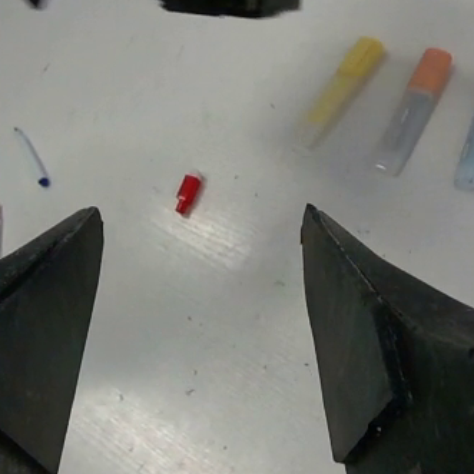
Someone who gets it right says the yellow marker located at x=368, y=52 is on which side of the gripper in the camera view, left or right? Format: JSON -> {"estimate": "right"}
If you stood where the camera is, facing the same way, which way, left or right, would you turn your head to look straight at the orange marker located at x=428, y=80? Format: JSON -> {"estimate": "right"}
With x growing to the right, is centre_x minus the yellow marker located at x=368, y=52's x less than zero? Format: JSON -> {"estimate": "yes"}
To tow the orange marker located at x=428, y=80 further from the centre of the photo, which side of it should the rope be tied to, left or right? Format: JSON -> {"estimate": "right"}
